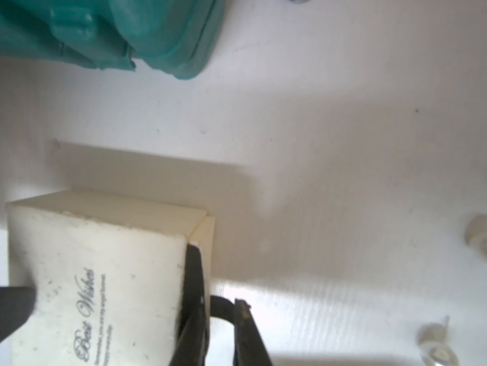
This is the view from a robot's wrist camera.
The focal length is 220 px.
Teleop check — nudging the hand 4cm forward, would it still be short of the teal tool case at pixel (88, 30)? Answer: No.
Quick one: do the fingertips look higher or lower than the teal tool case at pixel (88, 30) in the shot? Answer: In the shot, the fingertips appear lower than the teal tool case at pixel (88, 30).
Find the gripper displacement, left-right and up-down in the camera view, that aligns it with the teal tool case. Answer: Roughly 4.0cm to the left and 9.8cm up.
